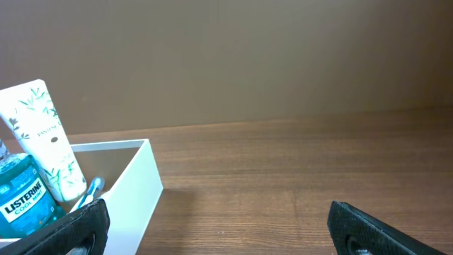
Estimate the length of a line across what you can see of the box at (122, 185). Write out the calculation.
Actual span ≈ 16.2 cm
Edges: (109, 142), (140, 241)
Span in the image = √((140 − 109)² + (241 − 142)²) = 104 px
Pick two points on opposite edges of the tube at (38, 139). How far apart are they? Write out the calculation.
Actual span ≈ 18.2 cm
Edges: (16, 86), (65, 200)
Span in the image = √((65 − 16)² + (200 − 86)²) = 124 px
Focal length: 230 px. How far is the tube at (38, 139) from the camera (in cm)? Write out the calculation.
Depth = focal length × actual span / span in the image = 230 × 18.2 / 124 = 33.8 cm
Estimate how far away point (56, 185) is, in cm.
34.8
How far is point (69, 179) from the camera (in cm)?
35.6
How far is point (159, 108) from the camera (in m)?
0.627
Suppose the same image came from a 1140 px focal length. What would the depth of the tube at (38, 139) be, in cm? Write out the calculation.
Depth = focal length × actual span / span in the image = 1140 × 18.2 / 124 = 167.3 cm
